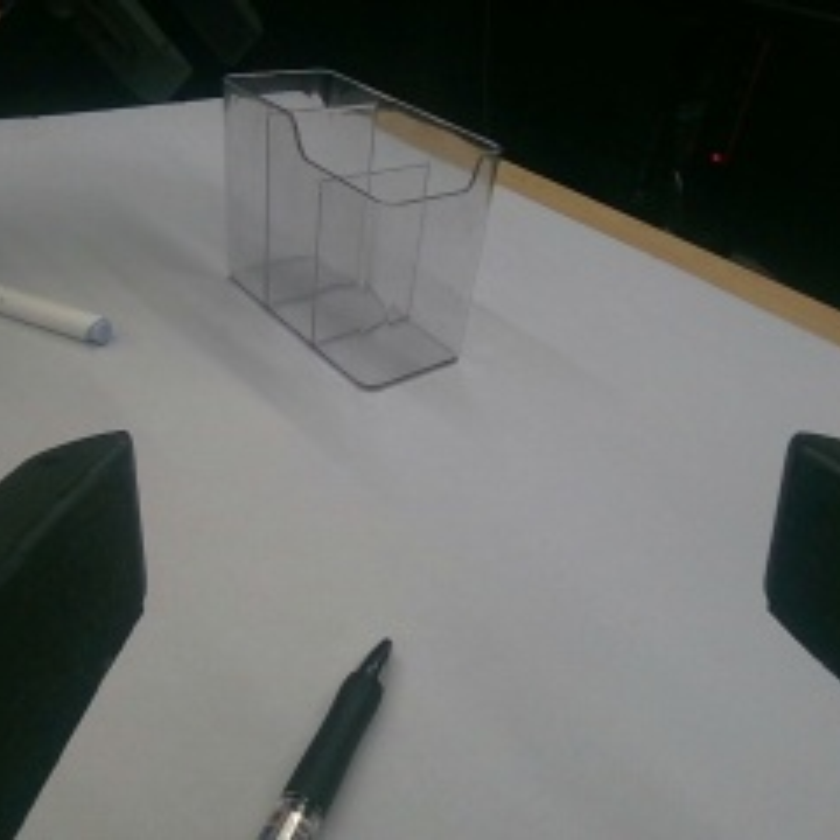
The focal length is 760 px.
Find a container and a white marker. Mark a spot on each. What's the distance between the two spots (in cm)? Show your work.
Container: pixel (330, 285), depth ~ 32.7 cm
White marker: pixel (15, 306), depth ~ 34.4 cm
Offset across the image ~ 14.4 cm
Depth offset = 34.4 - 32.7 = 1.7 cm
Straight-line distance = sqrt(offset across the image**2 + depth offset**2) = sqrt(14.4**2 + 1.7**2) = 14.5 cm
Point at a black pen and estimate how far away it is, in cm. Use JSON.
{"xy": [316, 778], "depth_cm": 18.5}
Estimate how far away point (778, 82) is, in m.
1.840
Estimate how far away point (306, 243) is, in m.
0.329
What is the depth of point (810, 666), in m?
0.241
